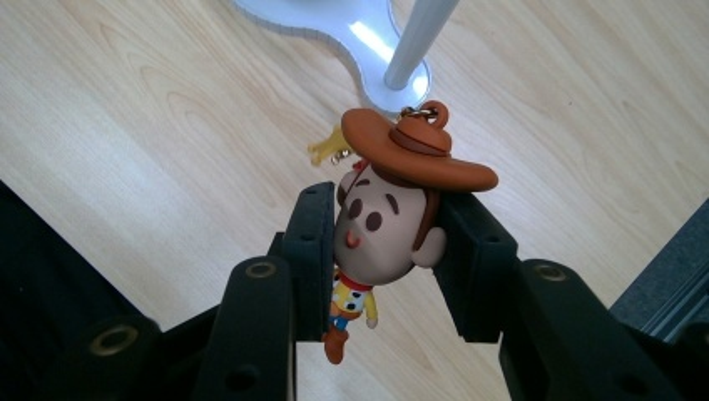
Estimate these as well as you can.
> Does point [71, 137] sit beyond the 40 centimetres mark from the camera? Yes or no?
no
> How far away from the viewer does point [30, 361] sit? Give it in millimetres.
Estimated at 336 millimetres.
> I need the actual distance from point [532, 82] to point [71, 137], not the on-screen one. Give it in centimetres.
I get 38.9 centimetres.
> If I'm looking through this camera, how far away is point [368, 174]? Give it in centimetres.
Roughly 9.8 centimetres from the viewpoint.
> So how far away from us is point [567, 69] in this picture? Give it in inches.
I'd estimate 12.8 inches.
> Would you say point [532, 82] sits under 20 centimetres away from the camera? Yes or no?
no
